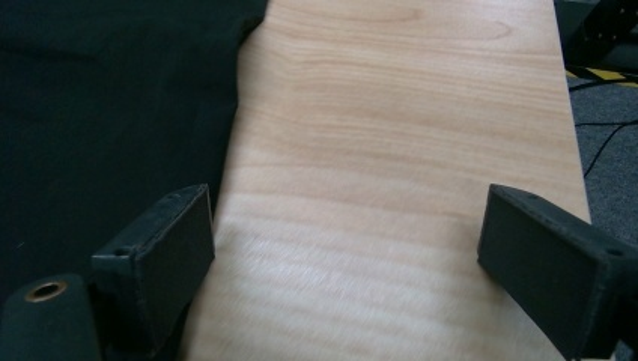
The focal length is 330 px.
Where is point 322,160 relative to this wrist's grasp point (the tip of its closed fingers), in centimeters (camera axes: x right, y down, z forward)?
(-0.7, -1.4, 0.9)

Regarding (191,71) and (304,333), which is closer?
(304,333)

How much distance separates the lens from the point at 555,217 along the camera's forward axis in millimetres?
68

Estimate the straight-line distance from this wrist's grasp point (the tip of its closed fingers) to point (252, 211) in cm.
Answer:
3.2

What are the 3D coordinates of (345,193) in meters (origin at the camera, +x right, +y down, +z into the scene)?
(0.009, 0.005, 0.115)

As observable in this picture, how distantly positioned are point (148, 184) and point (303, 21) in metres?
0.105

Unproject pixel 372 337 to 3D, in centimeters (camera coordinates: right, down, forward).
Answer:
(1.6, 4.6, 9.5)

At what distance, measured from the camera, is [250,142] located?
0.126 metres

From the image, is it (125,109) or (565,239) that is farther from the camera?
(125,109)

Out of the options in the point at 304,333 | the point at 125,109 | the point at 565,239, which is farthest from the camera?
the point at 125,109

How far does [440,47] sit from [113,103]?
14.4 cm

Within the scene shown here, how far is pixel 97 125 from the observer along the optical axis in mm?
130

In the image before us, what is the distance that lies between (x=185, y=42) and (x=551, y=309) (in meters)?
0.158

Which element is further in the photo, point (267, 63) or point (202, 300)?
point (267, 63)

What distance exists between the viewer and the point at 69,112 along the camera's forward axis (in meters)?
0.134

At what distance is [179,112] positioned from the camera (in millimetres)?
132

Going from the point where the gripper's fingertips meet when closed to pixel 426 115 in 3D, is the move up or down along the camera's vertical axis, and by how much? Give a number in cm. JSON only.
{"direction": "up", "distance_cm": 3.3}

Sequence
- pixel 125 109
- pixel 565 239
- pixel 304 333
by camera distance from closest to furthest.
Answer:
pixel 565 239
pixel 304 333
pixel 125 109

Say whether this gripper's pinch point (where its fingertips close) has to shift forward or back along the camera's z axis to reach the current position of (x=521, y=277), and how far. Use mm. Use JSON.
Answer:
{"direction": "back", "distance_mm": 38}

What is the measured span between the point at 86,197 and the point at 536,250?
0.123 m

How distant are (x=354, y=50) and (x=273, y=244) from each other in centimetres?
9.5

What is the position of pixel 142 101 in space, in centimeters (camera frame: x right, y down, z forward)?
(-7.3, -3.3, 13.5)

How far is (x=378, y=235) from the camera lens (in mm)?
108

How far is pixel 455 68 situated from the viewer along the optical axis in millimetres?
143

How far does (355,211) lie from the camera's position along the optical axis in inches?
4.41

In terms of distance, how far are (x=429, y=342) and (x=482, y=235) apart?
35mm

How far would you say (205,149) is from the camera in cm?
12.3
